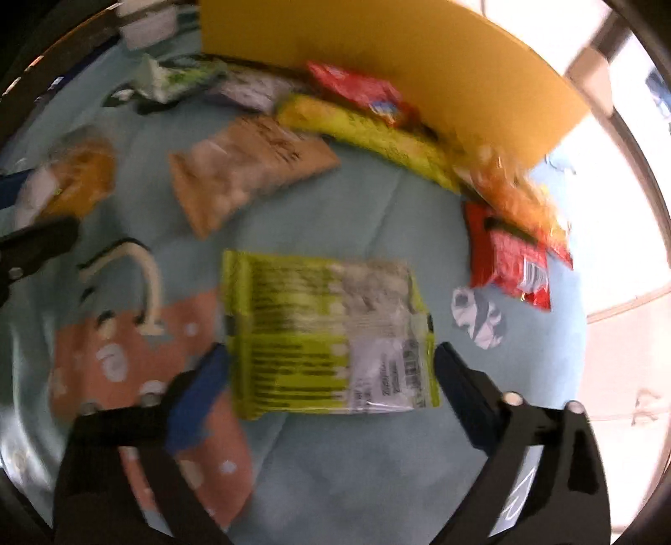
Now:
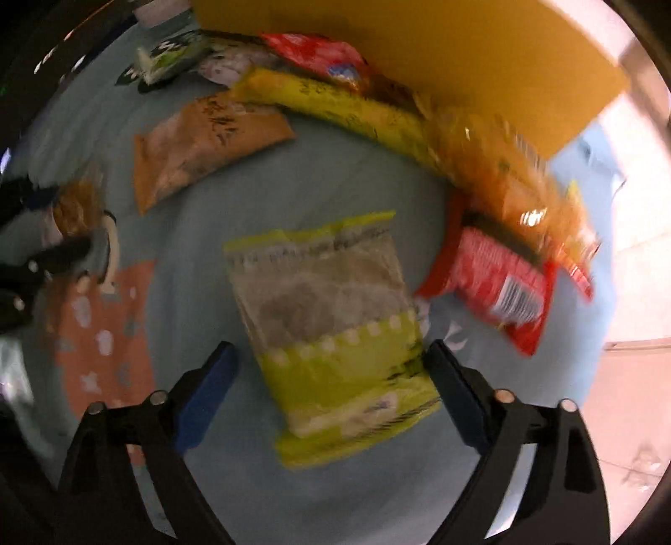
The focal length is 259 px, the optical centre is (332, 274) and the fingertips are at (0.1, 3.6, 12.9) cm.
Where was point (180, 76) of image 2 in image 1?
[191, 99]
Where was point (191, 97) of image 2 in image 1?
[225, 118]
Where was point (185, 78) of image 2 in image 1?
[198, 100]
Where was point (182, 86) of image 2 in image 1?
[197, 108]
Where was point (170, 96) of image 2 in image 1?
[187, 118]
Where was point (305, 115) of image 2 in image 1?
[347, 143]
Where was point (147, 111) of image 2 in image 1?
[163, 132]
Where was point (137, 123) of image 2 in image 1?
[153, 144]
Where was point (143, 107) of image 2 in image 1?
[151, 129]
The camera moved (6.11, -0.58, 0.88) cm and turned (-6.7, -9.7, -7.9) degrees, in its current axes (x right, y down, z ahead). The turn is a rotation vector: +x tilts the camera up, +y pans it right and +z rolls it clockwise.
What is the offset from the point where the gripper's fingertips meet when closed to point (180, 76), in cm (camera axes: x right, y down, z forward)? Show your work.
In image 1: (191, 99)
Lens distortion: too large to triangulate
Depth ≈ 14.6 cm
Right of the camera ≈ -13.4 cm
Down from the camera ≈ -17.4 cm
Offset = (right, down, depth) − fingertips = (-13.4, -17.4, 14.6) − (0.1, 3.6, 12.9) = (-13.5, -21.0, 1.7) cm
Between the fingers? no
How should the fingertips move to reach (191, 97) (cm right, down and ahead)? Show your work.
In image 1: (225, 118)
Lens distortion: too large to triangulate
Depth ≈ 13.9 cm
Right of the camera ≈ -10.7 cm
Down from the camera ≈ -13.4 cm
Offset = (right, down, depth) − fingertips = (-10.7, -13.4, 13.9) − (0.1, 3.6, 12.9) = (-10.8, -17.0, 1.0) cm
Between the fingers? no
